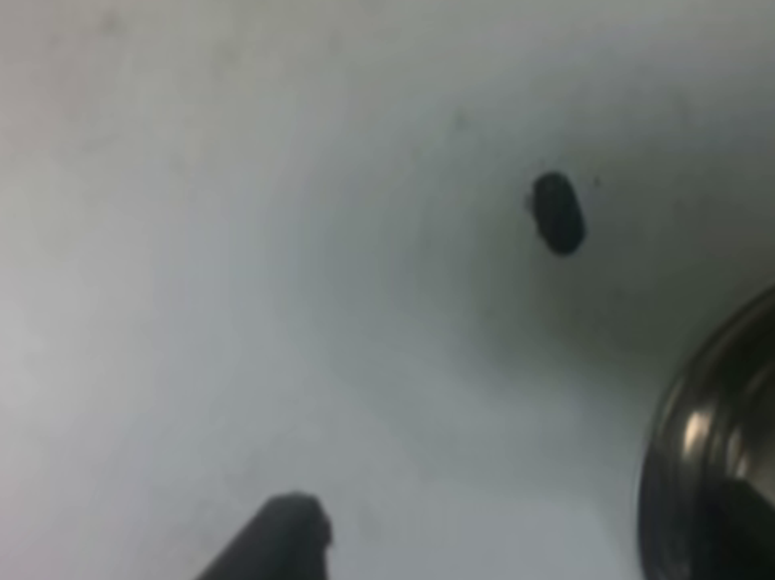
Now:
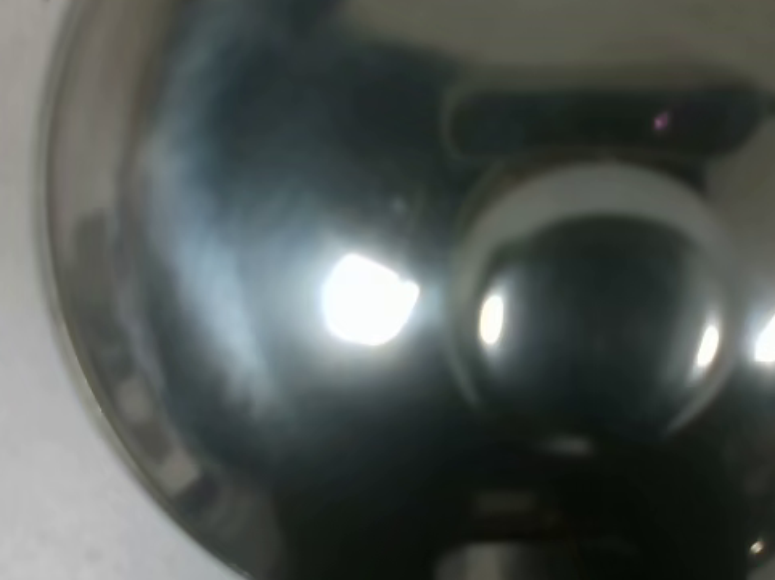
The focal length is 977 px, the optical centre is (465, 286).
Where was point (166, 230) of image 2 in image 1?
[677, 430]
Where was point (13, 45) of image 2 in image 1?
[629, 235]
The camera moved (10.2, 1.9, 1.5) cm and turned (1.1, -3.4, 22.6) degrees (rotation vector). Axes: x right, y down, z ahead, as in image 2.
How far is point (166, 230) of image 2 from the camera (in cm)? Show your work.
In image 1: (677, 430)
Lens distortion: small
Corrected for the turn = (677, 430) rotated by (-1.1, 3.4, -22.6) degrees = (781, 345)
Parallax in x = 781 - 166 = 615 px
Pixels from centre = 781 - 465 = 316 px
Depth = (focal length * move right - pixels from centre * move ahead) / parallax = (977 * 10.2 - 316 * 1.5) / 615 = (9965.4 - 474) / 615 = 9491.4 / 615 = 15.4 cm
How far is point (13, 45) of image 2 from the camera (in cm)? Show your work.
In image 1: (629, 235)
Lens distortion: small
Corrected for the turn = (629, 235) rotated by (-1.1, 3.4, -22.6) degrees = (658, 182)
Parallax in x = 658 - 13 = 645 px
Pixels from centre = 658 - 465 = 193 px
Depth = (focal length * move right - pixels from centre * move ahead) / parallax = (977 * 10.2 - 193 * 1.5) / 645 = (9965.4 - 289.5) / 645 = 9675.9 / 645 = 15.0 cm
